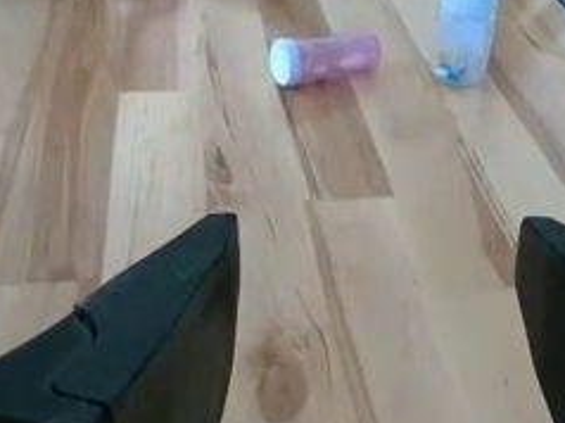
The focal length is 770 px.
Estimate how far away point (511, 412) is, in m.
0.268
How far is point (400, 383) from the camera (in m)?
0.275
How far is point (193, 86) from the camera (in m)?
0.436
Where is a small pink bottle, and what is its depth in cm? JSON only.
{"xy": [321, 58], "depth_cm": 44.2}
